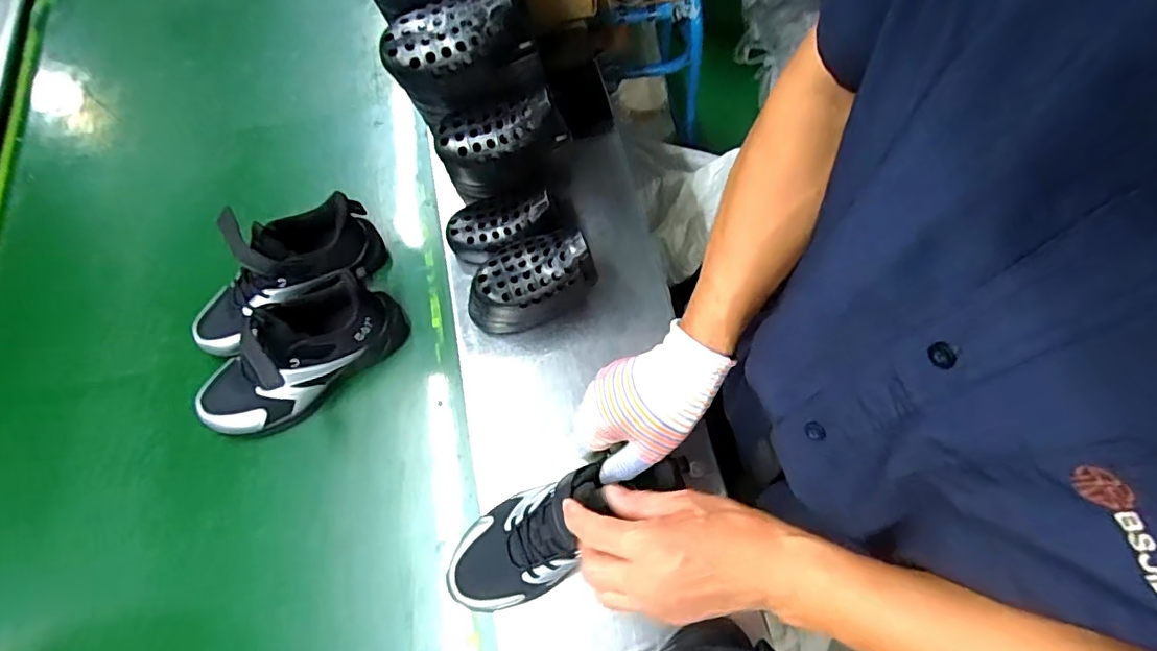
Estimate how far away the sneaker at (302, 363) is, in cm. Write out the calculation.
Edges: (201, 423), (381, 291)
True span across the view: about 22.8 cm
Apparent span = sqrt((381 - 201)^2 + (423 - 291)^2) = 223 px
Focal length: about 580 px
Distance = focal length * true span / apparent span = 580 * 22.8 / 223 = 59.3 cm
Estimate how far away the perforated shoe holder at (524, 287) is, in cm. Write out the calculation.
Edges: (467, 309), (592, 258)
True span across the view: about 13.8 cm
Apparent span = sqrt((592 - 467)^2 + (309 - 258)^2) = 135 px
Distance = focal length * true span / apparent span = 580 * 13.8 / 135 = 59.3 cm
